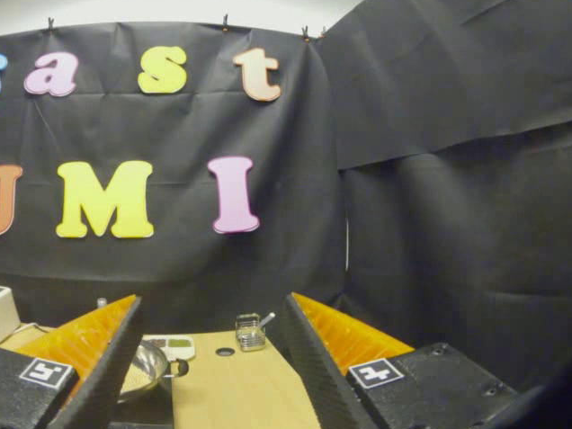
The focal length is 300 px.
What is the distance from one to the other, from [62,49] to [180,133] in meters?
0.758

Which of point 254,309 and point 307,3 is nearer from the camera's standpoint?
point 254,309

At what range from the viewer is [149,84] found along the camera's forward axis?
95.5 centimetres

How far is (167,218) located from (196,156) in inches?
11.25

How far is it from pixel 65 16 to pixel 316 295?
81.58 inches

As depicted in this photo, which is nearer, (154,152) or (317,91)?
(154,152)

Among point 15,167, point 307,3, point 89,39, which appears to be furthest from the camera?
point 307,3

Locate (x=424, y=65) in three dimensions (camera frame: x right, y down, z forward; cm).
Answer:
(47.9, -49.5, 72.2)

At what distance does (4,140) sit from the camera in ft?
2.227

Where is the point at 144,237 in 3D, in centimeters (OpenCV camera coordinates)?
(-49.3, 10.3, 93.4)

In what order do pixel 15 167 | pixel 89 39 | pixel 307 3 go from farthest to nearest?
pixel 307 3, pixel 89 39, pixel 15 167

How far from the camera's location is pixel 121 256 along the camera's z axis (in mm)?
898

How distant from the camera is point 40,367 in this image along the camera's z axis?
0.054 m

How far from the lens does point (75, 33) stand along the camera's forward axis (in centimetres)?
79.9

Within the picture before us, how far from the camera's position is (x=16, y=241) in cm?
70.9

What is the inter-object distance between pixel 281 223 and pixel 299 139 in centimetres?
38.5

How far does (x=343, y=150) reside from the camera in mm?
1147

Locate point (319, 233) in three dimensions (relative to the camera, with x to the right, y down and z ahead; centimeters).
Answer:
(13.4, 8.4, 113.0)

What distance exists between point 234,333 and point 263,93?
3.409ft

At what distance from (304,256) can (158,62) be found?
108.7 centimetres

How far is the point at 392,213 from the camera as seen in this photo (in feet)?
3.068

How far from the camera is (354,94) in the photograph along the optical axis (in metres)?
1.041

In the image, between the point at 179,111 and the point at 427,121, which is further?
the point at 179,111
